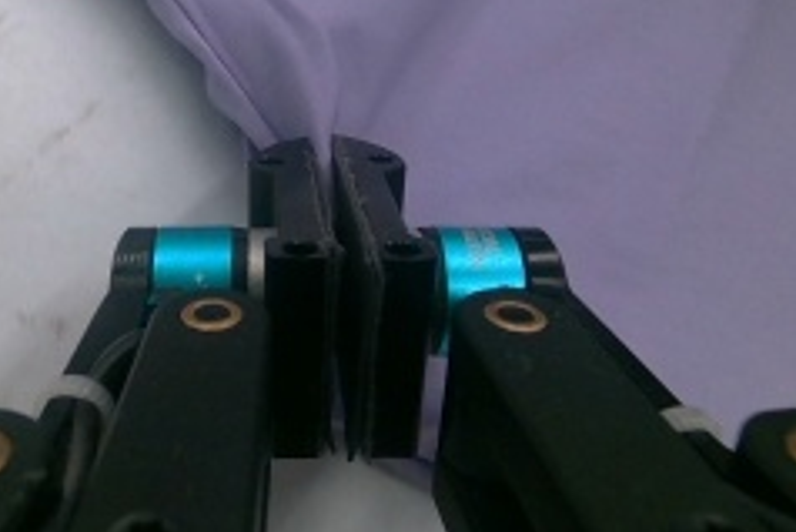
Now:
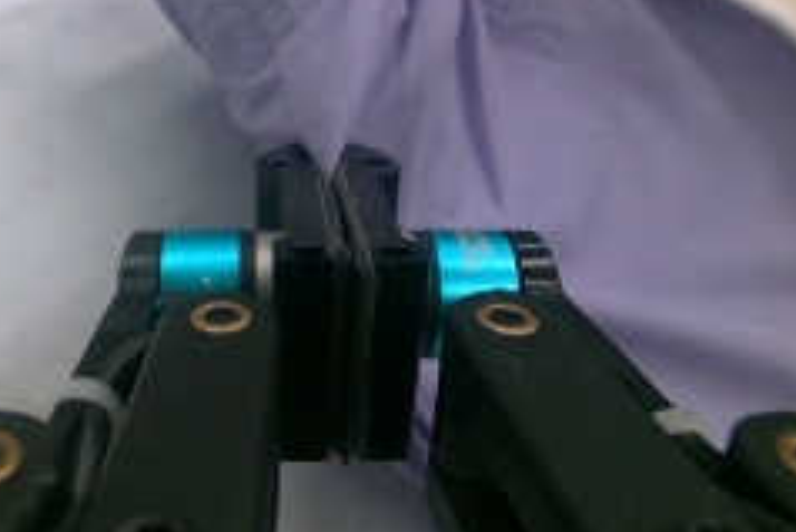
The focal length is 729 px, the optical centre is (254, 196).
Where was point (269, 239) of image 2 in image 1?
on the gripper
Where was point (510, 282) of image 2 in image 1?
on the gripper
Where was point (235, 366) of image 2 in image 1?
on the gripper
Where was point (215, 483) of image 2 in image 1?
on the gripper
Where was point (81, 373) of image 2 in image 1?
on the gripper
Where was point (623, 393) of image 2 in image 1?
on the gripper
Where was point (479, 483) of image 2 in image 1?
on the gripper
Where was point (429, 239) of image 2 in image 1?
on the gripper
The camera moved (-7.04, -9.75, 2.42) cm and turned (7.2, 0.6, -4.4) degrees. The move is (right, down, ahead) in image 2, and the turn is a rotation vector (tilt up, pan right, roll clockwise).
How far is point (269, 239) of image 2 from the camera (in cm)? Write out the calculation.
Match in image 1: it moves with the camera, so can't triangulate
Estimated depth ≈ 9.0 cm
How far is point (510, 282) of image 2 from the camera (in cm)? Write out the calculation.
Match in image 1: it moves with the camera, so can't triangulate
Estimated depth ≈ 8.6 cm
